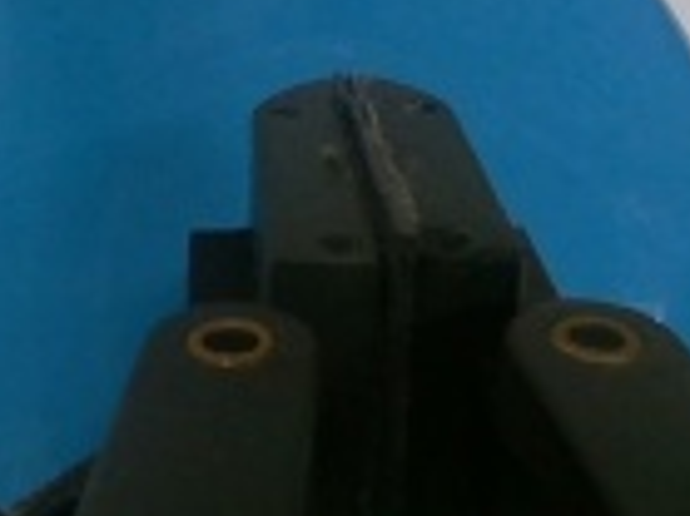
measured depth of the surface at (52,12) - 12 cm
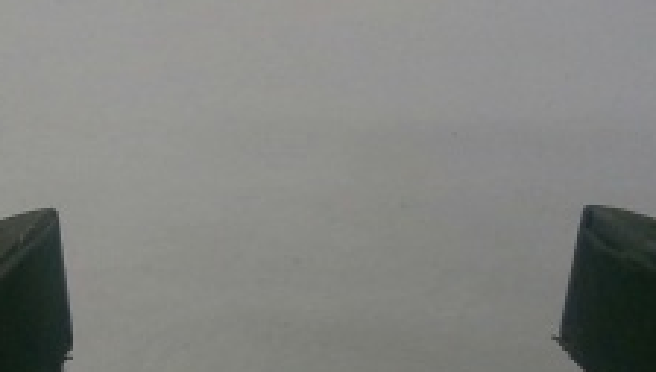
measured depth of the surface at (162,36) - 21 cm
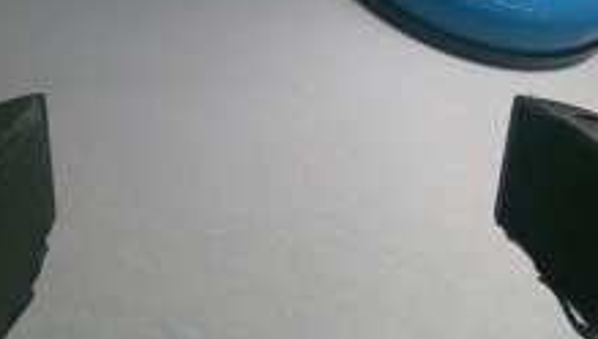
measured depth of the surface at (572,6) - 23 cm
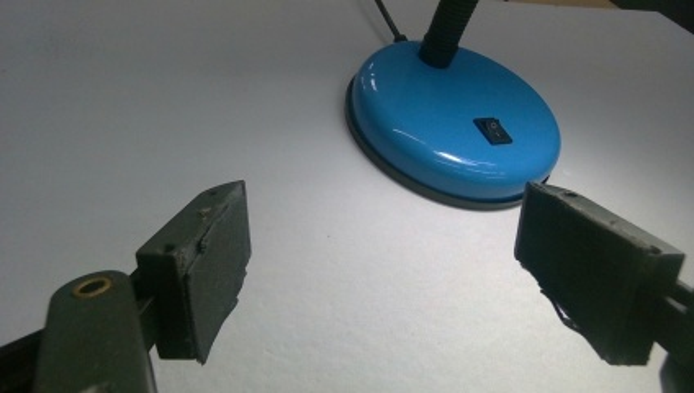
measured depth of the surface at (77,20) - 23 cm
